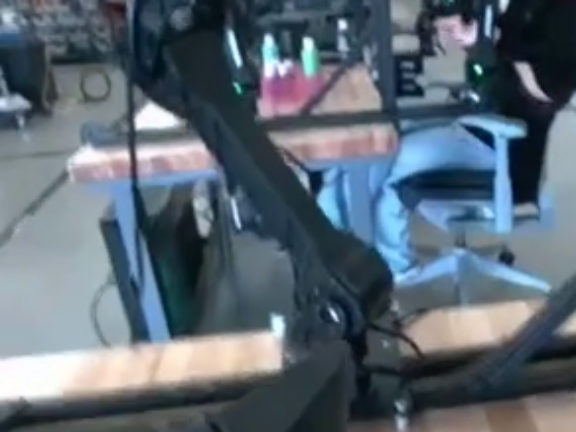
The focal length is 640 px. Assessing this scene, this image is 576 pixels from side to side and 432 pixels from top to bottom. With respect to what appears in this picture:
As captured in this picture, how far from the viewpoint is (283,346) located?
0.751m

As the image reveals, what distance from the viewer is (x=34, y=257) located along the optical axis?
346.1 cm

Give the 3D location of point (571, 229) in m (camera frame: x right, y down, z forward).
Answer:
(1.275, 0.055, 2.722)

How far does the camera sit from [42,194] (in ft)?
14.254

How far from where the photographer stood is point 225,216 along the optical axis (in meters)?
2.988

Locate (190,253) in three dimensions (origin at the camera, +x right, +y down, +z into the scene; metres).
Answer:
(-0.350, 0.145, 2.493)

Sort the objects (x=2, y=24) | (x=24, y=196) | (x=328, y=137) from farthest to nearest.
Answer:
(x=2, y=24), (x=24, y=196), (x=328, y=137)

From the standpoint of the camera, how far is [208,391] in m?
0.672

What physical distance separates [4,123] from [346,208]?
4918mm

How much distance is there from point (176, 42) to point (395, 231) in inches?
57.74

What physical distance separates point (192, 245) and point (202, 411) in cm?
195.5

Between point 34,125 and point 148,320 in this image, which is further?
point 34,125

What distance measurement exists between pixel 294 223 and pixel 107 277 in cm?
272.7

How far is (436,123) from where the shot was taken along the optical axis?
5.635ft

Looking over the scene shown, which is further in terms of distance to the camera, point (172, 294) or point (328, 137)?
point (172, 294)

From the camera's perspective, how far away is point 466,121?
1713 mm

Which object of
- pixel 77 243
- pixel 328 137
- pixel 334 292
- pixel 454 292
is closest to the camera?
pixel 334 292

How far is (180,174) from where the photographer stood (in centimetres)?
162.9

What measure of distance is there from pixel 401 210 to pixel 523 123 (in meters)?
0.455

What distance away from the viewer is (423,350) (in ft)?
2.304

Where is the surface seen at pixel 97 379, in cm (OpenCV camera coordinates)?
(-20.8, 18.4, 75.1)

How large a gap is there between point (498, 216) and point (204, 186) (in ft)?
4.939

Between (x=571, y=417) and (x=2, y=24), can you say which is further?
(x=2, y=24)
